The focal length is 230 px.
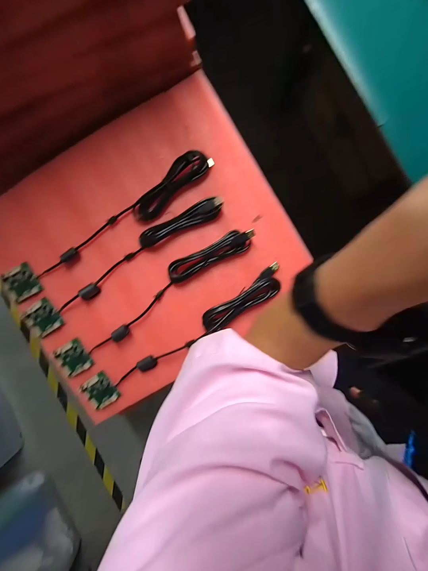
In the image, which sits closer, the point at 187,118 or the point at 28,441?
the point at 187,118

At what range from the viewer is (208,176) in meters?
0.408

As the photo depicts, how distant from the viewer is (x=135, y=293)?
0.413m

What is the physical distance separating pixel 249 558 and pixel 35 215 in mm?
514

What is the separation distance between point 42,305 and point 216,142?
1.373 ft

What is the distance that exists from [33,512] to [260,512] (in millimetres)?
1341

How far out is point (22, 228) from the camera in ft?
1.342

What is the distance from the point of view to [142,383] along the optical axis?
0.423m

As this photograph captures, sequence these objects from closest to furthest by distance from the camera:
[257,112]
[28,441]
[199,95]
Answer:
[199,95]
[257,112]
[28,441]

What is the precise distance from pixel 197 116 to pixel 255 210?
0.617ft

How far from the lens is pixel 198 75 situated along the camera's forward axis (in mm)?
397

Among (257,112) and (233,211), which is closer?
(233,211)

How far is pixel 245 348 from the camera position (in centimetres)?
20.1

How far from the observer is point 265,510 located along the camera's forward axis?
0.126 meters

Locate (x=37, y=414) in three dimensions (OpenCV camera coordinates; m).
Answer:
(-0.789, 0.576, 1.041)

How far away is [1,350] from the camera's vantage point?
38.85 inches

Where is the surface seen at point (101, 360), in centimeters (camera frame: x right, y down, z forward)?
(-20.3, 13.5, 42.1)

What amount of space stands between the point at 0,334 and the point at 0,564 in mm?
801

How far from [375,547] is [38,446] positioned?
134.3 centimetres

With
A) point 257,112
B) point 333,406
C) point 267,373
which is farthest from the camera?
point 257,112

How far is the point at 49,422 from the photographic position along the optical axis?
1064 millimetres

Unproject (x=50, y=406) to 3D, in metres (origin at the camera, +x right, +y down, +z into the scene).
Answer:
(-0.759, 0.563, 1.081)

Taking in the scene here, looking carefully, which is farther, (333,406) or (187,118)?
(187,118)
